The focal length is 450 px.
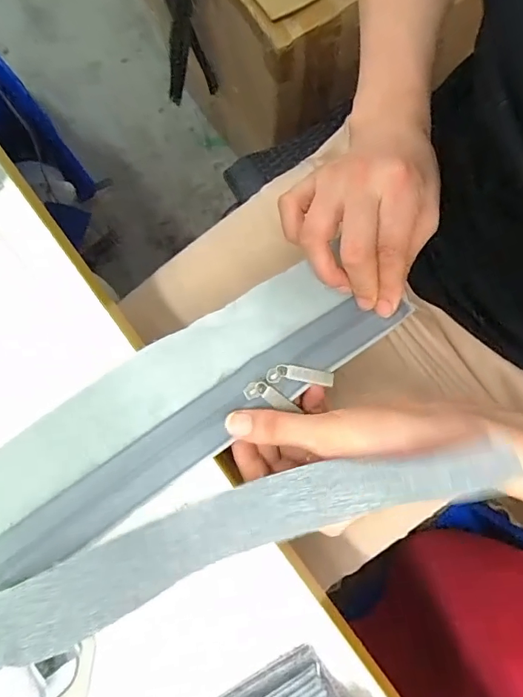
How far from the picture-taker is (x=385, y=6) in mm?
306

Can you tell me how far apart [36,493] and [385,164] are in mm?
278

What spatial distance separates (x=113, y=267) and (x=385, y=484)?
91.4 cm

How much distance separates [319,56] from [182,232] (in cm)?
52.4

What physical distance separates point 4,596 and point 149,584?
0.073m

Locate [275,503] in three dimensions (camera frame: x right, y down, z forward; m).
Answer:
(0.008, 0.087, 0.262)

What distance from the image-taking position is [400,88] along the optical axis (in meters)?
0.307

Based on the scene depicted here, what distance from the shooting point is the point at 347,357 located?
0.968 ft

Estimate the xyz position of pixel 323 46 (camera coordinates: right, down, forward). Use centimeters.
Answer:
(8.0, -38.6, 55.8)

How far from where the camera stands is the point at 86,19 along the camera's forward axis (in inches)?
39.16

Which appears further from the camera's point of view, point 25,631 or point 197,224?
point 197,224

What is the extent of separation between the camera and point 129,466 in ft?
0.882

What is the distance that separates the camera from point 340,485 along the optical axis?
0.252m

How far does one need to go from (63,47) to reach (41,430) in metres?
1.095

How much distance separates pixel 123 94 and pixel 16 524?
98.8 centimetres

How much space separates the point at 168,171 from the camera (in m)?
0.963

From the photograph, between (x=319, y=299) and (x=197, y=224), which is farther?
(x=197, y=224)

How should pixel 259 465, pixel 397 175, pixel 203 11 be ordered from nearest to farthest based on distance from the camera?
pixel 397 175 < pixel 259 465 < pixel 203 11

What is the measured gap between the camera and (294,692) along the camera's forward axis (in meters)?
0.243

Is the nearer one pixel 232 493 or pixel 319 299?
pixel 232 493

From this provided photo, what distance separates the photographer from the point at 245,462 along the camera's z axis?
285 millimetres

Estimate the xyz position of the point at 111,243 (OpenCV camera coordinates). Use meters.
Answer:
(-0.324, -0.230, 0.982)

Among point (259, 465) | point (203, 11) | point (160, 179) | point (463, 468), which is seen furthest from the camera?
point (160, 179)
